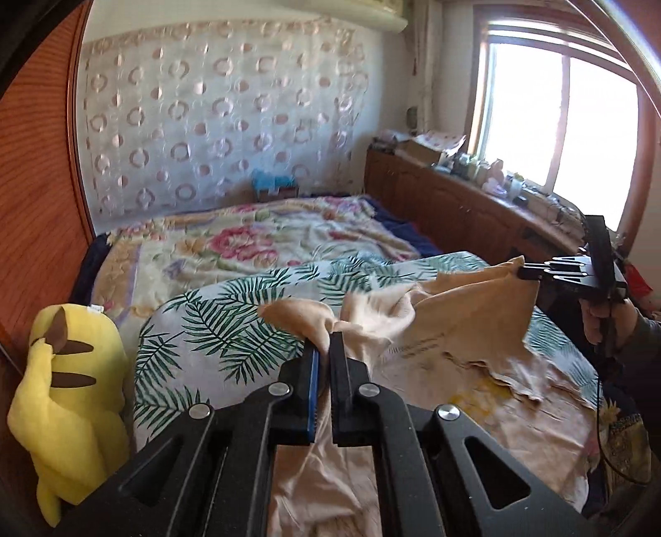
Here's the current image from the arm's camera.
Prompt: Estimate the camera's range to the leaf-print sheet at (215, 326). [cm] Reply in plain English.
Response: Approximately 31.1cm.

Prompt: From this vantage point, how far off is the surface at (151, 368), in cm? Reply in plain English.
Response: It's 23.8cm away.

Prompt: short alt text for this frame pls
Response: Grippers holding beige cloth over a bed

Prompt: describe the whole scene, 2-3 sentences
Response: In a bedroom, black gripper jaws in the foreground and a hand-held device on the right are holding a beige cloth above a bed with leaf-print and floral bedding. A yellow plush toy sits at the left, and a wooden cabinet with assorted items on top runs along under a bright window. The back wall is covered with a light sheet patterned with circles.

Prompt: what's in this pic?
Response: A black gripper and a second hand-held device are holding up a beige cloth over a bed in a bedroom with a bright window.

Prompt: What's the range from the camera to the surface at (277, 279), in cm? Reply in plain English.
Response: 40.8cm.

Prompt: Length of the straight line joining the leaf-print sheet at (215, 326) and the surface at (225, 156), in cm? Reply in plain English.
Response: Estimated: 176.1cm.

